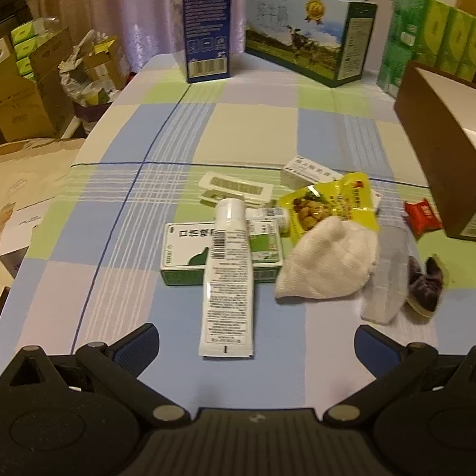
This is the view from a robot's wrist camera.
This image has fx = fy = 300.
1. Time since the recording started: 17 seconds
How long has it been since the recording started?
It has been 17 seconds since the recording started.
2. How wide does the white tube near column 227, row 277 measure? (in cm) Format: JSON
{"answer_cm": 4.3}
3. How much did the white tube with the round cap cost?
I can't tell its price from the photo.
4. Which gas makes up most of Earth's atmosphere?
Nitrogen makes up most of Earth's atmosphere.
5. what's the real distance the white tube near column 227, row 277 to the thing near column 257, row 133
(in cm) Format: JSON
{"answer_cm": 27.5}
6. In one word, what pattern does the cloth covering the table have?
Plaid
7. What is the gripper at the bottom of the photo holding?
Nothing at all
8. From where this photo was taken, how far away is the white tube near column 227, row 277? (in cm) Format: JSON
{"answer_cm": 26.0}
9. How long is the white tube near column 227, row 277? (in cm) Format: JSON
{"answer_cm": 14.1}
